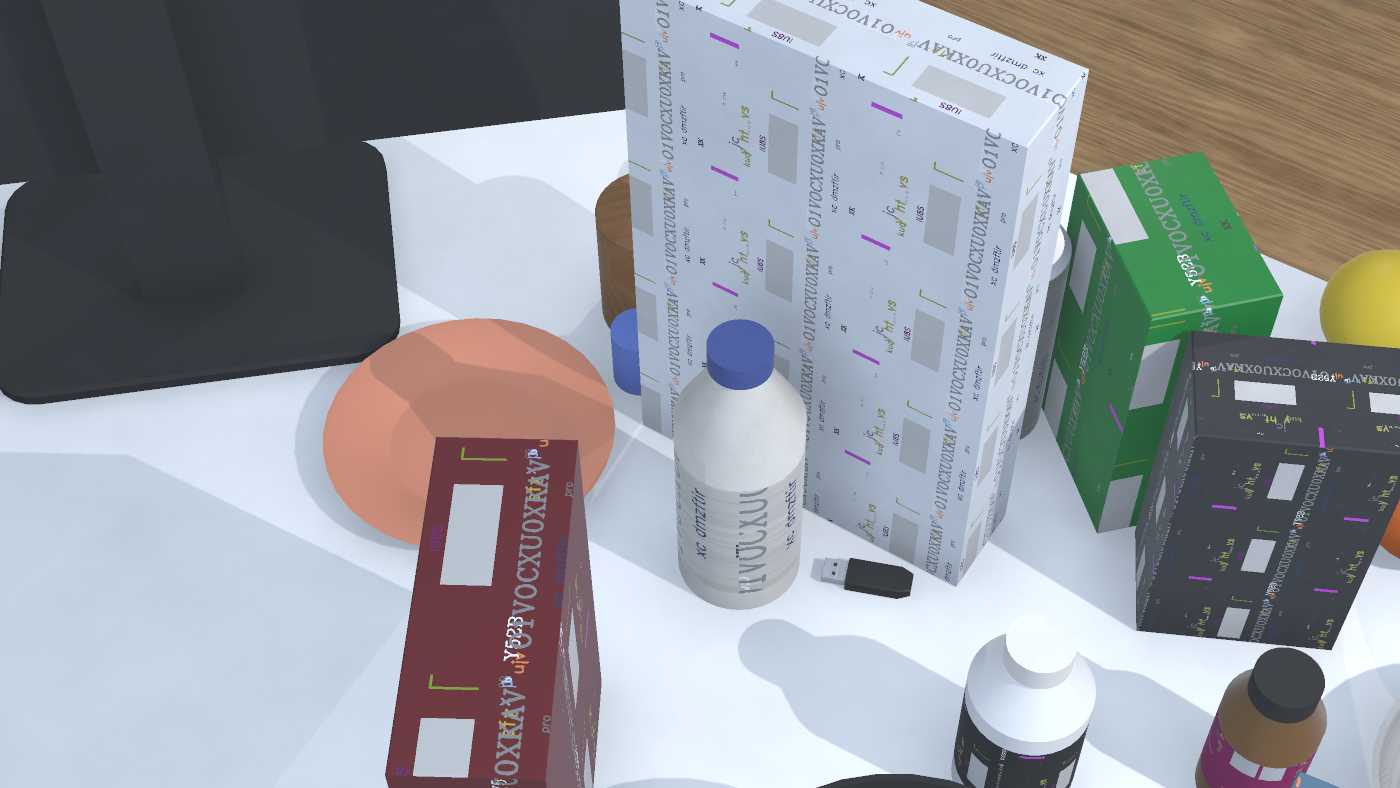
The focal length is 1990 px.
(1) Give me the depth of the plate at column 457, row 399.
Solution: about 106.6 cm
(2) Find the distance between the spot at column 438, row 372 and the camera.
Solution: about 107.3 cm
(3) What distance is there between the plate at column 457, row 399 and the bottle at column 1025, row 708?
Solution: about 37.2 cm
(4) What's the distance to the USB stick at column 868, row 577 from the camera position?
Solution: about 98.8 cm
(5) What's the camera's distance to the bottle at column 1025, row 708?
Solution: about 84.4 cm
(6) What is the distance between the camera and the box at column 500, row 624?
Solution: about 75.4 cm
